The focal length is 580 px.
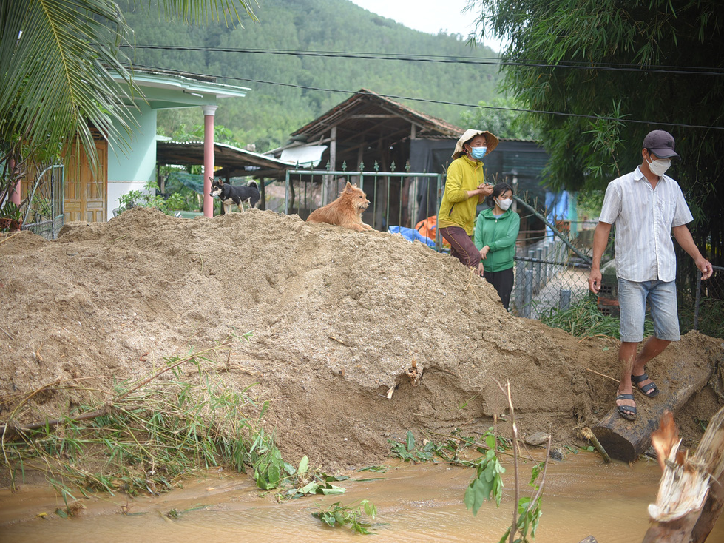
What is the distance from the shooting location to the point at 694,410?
4.67 metres

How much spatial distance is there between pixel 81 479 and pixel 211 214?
33.9 feet

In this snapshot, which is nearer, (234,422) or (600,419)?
(234,422)

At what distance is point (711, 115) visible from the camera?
245 inches

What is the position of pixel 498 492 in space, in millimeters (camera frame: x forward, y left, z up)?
(2109, -492, -799)

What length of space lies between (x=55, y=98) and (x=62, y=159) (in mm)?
4245

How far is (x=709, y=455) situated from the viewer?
7.32 feet

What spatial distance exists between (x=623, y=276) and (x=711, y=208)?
3.84 metres

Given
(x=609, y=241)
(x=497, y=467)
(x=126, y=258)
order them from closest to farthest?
(x=497, y=467)
(x=126, y=258)
(x=609, y=241)

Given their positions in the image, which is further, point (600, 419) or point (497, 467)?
point (600, 419)

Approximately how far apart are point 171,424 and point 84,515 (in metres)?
0.73

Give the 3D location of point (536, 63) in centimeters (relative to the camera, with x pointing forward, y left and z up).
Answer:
(730, -219, 261)

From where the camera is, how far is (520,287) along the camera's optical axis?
8.17 m

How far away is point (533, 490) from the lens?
346 cm

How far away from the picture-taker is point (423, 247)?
17.7ft

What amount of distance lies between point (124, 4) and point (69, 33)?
2.81 meters

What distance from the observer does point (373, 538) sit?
111 inches

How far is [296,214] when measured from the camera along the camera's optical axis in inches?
244

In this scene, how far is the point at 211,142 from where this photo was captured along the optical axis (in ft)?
42.3

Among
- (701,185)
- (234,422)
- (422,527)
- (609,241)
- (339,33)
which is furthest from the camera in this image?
(339,33)

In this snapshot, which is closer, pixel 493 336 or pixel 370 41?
pixel 493 336

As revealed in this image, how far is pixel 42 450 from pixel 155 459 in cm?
59

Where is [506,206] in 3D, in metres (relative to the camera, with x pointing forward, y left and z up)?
(6.01, -1.49, 0.67)
